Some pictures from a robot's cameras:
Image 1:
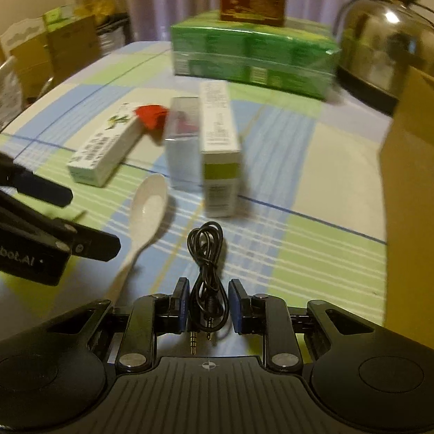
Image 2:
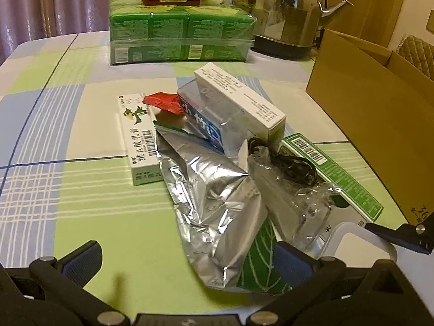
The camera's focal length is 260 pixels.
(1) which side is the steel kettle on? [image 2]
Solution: right
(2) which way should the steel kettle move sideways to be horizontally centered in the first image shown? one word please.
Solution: left
